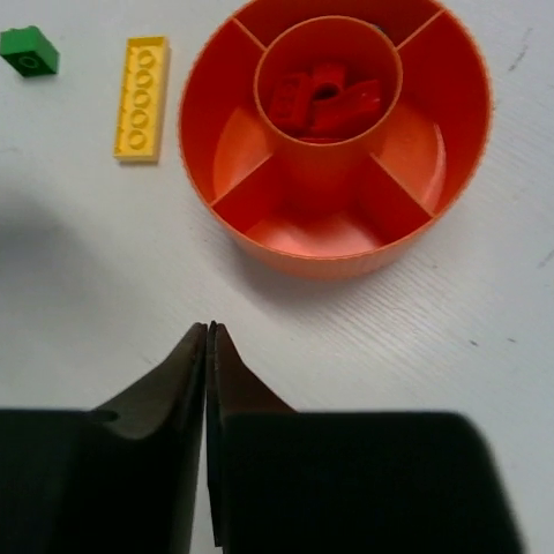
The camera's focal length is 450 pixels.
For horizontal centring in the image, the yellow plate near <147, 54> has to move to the right.
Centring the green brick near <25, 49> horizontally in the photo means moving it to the right.
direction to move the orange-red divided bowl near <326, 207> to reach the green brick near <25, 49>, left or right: left
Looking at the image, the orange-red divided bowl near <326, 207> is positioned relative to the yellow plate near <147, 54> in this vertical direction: down.
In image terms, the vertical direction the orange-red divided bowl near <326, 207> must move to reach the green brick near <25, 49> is up.
